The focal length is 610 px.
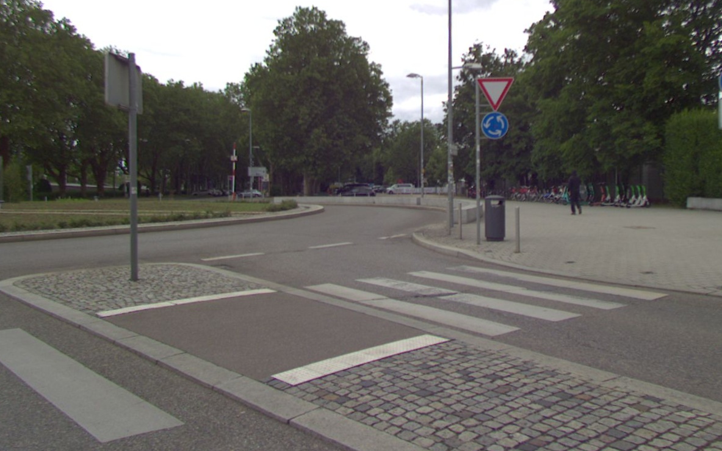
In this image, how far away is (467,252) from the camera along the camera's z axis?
12471 mm

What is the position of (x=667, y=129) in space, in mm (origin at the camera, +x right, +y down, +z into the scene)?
(14770, -4489, 28672)

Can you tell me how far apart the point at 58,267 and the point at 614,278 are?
9.94 m

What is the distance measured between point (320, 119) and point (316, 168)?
21.0 ft

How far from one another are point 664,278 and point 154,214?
66.4ft

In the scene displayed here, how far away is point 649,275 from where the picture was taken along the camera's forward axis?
9.33m

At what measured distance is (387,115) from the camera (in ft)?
236

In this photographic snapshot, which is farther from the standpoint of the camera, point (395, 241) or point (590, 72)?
point (590, 72)

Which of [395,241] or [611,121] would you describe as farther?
[611,121]

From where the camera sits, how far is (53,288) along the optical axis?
366 inches

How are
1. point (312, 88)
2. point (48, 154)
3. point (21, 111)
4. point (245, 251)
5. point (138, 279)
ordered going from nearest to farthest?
point (138, 279) → point (245, 251) → point (312, 88) → point (21, 111) → point (48, 154)

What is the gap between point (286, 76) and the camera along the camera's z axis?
219 feet

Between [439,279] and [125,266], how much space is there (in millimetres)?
6098

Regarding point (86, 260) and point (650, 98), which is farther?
point (650, 98)

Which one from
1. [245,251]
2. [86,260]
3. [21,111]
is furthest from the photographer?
[21,111]

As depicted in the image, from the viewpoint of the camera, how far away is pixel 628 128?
28.7 meters

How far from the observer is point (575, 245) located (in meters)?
13.2

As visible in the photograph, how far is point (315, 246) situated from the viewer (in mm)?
15479

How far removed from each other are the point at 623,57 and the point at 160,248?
24.8 meters

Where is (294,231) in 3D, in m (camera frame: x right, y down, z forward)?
(-2.13, 0.18, 19.76)

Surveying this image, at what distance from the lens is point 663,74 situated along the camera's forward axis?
92.2 ft

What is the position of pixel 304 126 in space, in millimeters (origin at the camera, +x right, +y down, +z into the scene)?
(-5766, -10023, 62845)

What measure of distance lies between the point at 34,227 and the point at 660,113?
2743 cm
